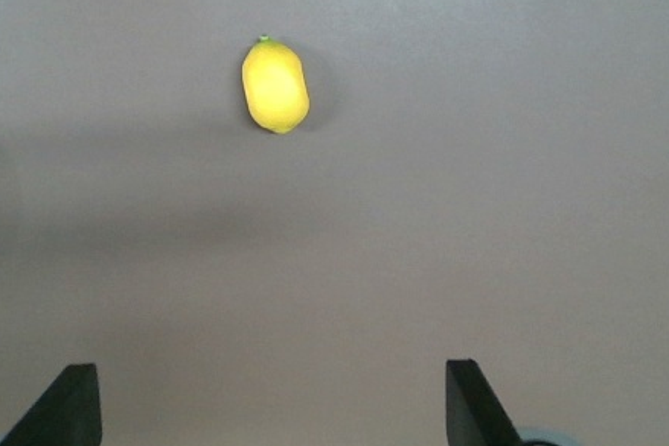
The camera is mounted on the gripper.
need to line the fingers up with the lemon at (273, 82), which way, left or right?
left
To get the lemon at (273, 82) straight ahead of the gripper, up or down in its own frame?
up
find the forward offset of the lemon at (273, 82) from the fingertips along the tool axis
approx. 37.9 centimetres
